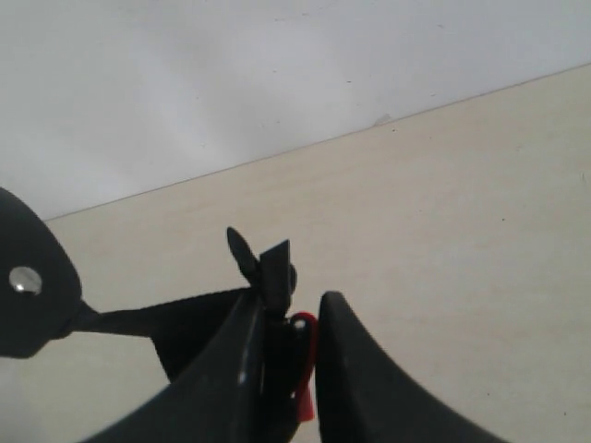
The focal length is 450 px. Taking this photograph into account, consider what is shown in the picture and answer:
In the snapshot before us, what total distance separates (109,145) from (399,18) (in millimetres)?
412

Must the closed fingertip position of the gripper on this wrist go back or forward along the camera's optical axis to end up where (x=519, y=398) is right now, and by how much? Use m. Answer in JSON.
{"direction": "forward", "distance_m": 0.177}

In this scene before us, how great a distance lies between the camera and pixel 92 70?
51.9 centimetres

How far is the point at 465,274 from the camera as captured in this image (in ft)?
1.21

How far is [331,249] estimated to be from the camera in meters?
0.46

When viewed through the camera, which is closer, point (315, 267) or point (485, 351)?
point (485, 351)

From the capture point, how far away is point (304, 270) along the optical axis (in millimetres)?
457

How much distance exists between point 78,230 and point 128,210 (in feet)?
0.35

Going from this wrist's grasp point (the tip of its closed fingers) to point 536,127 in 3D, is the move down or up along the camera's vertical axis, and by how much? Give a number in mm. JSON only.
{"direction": "up", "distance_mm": 101}

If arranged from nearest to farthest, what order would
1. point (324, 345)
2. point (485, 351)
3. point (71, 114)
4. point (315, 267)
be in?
point (324, 345)
point (485, 351)
point (315, 267)
point (71, 114)

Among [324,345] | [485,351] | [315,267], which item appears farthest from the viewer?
[315,267]

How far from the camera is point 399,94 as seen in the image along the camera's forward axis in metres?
0.50

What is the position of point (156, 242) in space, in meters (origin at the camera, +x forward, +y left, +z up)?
(0.615, 0.185, -0.054)

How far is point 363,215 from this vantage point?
1.520 ft

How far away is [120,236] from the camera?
0.67m

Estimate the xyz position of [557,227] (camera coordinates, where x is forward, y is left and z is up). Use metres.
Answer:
(0.355, -0.204, -0.020)

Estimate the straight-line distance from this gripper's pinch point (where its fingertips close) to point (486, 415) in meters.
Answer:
0.24

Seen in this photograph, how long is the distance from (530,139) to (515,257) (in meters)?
0.13

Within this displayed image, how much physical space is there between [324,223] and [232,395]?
1.358ft

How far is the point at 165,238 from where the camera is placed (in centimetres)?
61.1

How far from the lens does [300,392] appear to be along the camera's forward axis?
0.375 feet

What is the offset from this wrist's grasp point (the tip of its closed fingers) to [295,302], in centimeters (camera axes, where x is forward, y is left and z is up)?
(31.8, -0.1, -6.5)

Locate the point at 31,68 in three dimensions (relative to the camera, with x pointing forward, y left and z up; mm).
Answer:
(526, 300, 153)

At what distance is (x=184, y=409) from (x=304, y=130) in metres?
0.51

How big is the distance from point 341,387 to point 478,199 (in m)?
0.37

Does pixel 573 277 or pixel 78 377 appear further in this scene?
pixel 78 377

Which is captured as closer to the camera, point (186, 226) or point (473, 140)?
point (473, 140)
